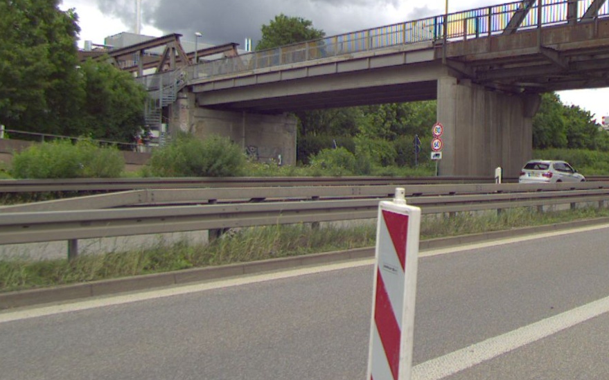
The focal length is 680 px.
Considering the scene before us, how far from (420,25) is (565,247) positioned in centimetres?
2434

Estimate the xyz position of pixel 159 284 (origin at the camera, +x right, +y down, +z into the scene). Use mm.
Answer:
(-1614, 1027, 7963)

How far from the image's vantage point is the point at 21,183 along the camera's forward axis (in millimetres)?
17504

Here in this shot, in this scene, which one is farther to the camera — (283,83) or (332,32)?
(283,83)

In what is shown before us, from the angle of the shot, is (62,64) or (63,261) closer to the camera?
(63,261)

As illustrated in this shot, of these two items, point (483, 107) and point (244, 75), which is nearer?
point (483, 107)

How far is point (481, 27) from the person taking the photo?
2927 centimetres

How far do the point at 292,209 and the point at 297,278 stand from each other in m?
1.96

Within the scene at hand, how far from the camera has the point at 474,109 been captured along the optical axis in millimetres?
33266

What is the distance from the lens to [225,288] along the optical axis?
26.1 feet

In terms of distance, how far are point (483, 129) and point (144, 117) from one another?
28.5 meters

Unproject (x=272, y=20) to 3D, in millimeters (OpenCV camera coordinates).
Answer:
(-2768, -14615, 61207)

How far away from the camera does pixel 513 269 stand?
938cm

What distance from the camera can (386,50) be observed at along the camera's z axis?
34140mm

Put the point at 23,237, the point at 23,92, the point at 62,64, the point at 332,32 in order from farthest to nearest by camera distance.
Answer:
the point at 62,64
the point at 23,92
the point at 332,32
the point at 23,237

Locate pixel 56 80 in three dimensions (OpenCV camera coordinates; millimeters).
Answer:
(-15932, -6860, 45841)

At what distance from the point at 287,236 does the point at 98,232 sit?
118 inches

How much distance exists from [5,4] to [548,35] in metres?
34.0

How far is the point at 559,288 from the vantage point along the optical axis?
313 inches

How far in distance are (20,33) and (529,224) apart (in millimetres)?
39284

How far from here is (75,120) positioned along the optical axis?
1927 inches

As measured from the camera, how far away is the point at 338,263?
9616 millimetres

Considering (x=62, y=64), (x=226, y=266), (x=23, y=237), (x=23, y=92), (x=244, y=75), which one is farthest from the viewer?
(x=62, y=64)
